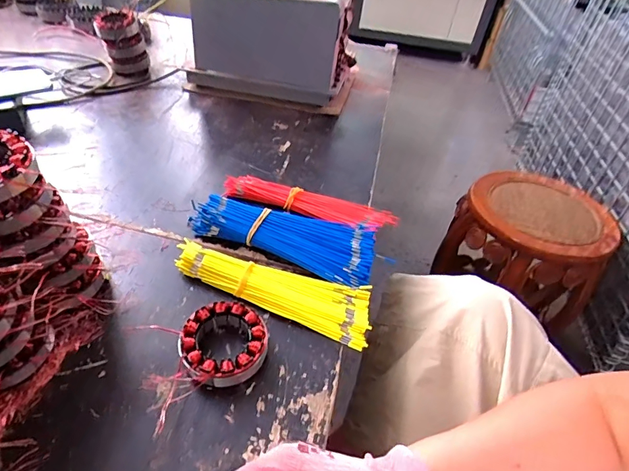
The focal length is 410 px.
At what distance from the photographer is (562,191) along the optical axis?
3.530 feet

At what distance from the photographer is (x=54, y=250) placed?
39.3 cm

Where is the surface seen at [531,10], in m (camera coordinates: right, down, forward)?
(1.043, -1.095, 2.089)

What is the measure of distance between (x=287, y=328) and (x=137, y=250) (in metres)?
0.223

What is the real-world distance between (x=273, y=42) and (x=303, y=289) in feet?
2.130

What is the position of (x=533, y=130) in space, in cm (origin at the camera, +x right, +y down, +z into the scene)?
(79.8, -38.6, 158.4)

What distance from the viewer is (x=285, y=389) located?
0.406m

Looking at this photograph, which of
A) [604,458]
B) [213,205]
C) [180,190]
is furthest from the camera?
[180,190]

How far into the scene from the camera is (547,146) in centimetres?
142.7

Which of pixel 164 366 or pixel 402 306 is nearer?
pixel 164 366

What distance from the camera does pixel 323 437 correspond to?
376mm

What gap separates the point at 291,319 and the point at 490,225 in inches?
25.34

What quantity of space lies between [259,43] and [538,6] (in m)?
1.692

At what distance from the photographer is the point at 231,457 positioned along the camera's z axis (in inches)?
14.05

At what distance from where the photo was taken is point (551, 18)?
69.81 inches

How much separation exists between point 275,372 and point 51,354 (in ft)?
0.758

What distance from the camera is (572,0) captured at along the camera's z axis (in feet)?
5.351

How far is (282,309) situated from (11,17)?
1267 millimetres

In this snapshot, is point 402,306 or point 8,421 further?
point 402,306

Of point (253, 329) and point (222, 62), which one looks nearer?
point (253, 329)

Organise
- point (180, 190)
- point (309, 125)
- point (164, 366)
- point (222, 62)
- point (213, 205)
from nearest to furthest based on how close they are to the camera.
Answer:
point (164, 366)
point (213, 205)
point (180, 190)
point (309, 125)
point (222, 62)

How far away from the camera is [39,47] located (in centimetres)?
97.7

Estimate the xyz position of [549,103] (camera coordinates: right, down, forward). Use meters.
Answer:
(0.805, -0.456, 1.490)
